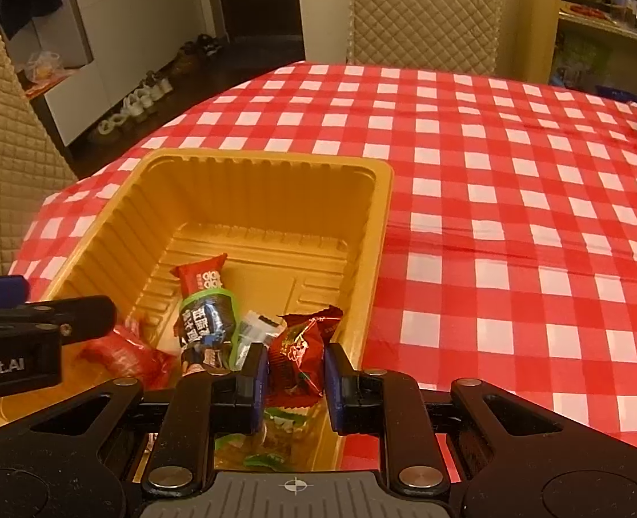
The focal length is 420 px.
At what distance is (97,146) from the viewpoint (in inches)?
78.45

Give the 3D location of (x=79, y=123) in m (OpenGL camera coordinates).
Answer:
(-1.231, 0.698, -1.876)

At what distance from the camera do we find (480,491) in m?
0.053

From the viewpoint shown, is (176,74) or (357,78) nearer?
(357,78)

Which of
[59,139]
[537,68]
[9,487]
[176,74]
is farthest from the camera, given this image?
[176,74]

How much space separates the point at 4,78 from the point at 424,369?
3.168 ft

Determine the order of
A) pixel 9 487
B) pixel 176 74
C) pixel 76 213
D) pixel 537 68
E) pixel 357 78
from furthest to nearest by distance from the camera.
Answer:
pixel 176 74, pixel 537 68, pixel 357 78, pixel 76 213, pixel 9 487

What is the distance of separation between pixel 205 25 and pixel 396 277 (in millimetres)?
3200

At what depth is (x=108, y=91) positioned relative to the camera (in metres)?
2.029

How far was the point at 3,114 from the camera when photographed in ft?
2.272

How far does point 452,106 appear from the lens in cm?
51.2

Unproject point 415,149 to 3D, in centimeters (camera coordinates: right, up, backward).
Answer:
(10.5, 11.7, -44.1)

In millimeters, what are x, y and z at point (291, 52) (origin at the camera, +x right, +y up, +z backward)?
(-176, 1422, -2696)

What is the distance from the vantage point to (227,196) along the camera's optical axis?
1.166ft

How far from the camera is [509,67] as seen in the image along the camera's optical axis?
3.869 ft

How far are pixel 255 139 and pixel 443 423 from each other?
17.17 inches

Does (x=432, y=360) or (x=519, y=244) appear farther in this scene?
(x=519, y=244)

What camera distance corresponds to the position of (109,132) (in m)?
1.996

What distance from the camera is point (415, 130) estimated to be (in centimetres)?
46.6

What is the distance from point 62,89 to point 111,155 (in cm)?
44.2

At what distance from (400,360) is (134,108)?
2.304m

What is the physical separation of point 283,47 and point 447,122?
2.710m

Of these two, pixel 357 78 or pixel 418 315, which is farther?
pixel 357 78
